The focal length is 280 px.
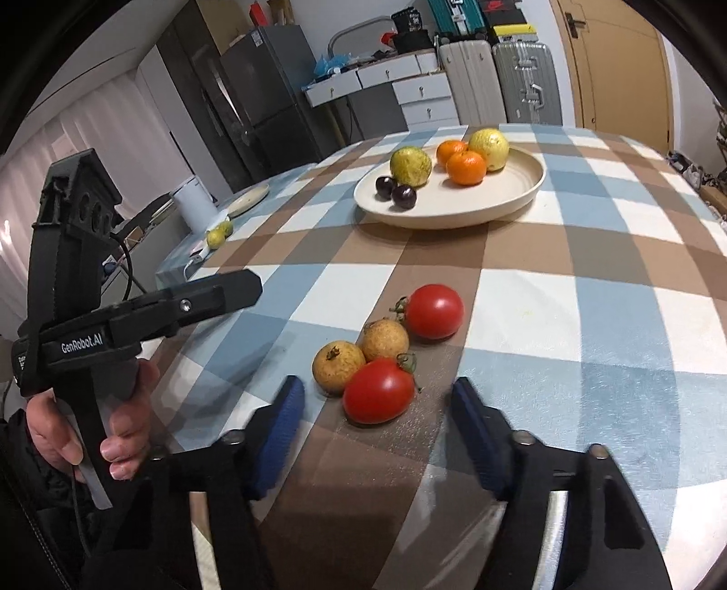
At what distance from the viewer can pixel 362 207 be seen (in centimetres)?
23.4

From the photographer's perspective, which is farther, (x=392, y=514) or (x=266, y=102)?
(x=266, y=102)

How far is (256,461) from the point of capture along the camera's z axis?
67 millimetres

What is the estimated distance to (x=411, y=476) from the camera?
10.9cm

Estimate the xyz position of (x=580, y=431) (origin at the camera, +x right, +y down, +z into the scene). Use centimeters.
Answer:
(9.2, 5.3, 9.3)

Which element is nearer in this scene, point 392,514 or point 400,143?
point 392,514

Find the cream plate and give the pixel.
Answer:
(508, 200)

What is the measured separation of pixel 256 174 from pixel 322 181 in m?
2.418

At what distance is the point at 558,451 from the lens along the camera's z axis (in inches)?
2.60

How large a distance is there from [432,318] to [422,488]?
0.081 metres

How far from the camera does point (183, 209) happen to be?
2.830 feet

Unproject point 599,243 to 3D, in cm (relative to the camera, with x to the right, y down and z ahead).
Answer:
(17.0, -5.5, 15.7)

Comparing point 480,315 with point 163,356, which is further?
point 163,356

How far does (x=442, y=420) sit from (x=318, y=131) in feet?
7.317

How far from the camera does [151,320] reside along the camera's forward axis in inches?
3.25

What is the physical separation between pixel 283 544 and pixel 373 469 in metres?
0.064

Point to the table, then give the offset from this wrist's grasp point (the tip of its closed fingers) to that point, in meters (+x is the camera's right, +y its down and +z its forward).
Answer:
[590,291], offset (0.133, -0.051, 0.007)

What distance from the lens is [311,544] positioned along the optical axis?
0.095 meters

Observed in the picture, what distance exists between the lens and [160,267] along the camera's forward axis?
885mm
